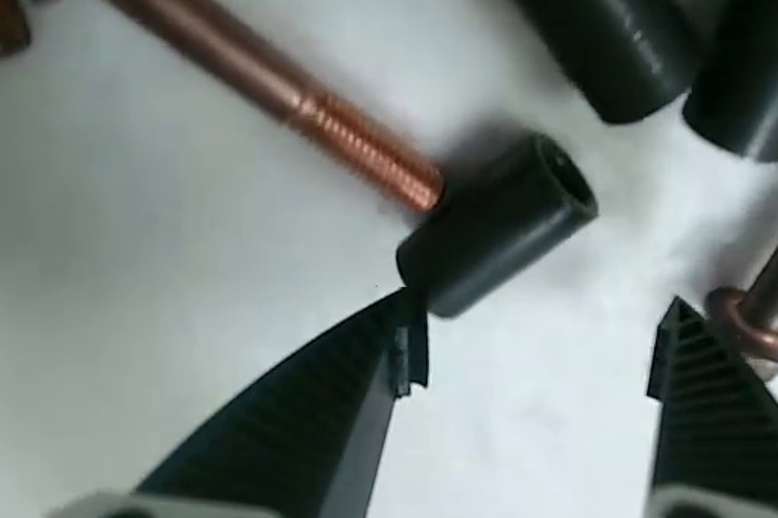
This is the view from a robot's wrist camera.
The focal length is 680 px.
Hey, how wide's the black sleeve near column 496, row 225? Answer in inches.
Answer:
0.7 in
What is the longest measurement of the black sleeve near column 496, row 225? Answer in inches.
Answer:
1.4 in
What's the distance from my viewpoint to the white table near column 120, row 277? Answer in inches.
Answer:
5.4 in
